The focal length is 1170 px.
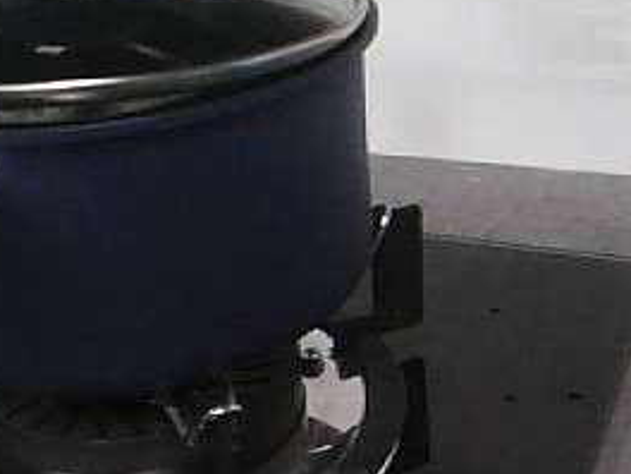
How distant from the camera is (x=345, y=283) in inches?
13.93

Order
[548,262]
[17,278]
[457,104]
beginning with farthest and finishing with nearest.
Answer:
[457,104] → [548,262] → [17,278]

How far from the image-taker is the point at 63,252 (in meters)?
0.30

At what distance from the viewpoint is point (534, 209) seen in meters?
0.57

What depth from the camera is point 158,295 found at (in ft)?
1.01

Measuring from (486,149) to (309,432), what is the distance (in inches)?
10.97

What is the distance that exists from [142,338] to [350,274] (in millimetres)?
74

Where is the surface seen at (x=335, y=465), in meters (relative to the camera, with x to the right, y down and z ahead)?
(0.006, 0.073, 0.372)

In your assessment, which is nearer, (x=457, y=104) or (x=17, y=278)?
(x=17, y=278)

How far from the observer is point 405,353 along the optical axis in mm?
446

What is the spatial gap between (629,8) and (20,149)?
1.211 feet

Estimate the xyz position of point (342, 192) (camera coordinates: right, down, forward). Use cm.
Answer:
(0.8, -1.3, 34.0)

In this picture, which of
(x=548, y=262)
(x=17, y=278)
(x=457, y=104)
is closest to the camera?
(x=17, y=278)

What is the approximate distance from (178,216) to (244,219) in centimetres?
1.9

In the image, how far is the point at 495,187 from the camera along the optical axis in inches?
23.39

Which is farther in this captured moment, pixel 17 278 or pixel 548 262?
pixel 548 262

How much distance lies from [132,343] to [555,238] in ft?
0.91

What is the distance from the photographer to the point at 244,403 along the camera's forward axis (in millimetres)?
353

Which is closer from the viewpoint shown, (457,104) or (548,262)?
(548,262)

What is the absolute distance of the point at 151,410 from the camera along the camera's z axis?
34.8 centimetres

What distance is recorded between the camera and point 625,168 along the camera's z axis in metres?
0.60

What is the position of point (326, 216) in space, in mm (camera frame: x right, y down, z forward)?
(3, -6, 334)

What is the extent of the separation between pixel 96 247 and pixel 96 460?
0.08 metres
